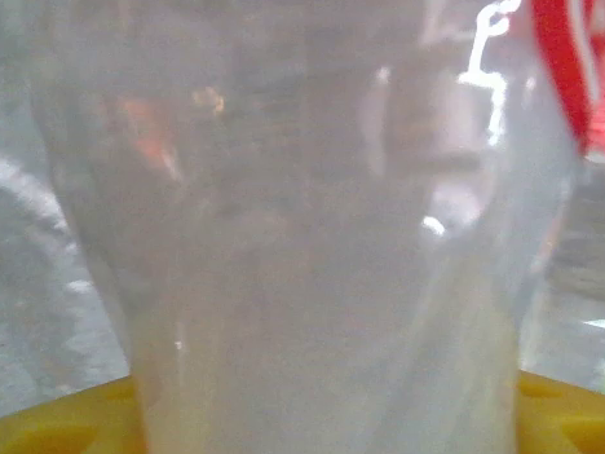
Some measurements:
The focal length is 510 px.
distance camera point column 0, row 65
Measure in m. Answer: 0.130
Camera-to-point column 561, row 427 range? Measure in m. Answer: 0.067
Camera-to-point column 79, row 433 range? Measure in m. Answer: 0.072
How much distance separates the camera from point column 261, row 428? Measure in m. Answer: 0.060
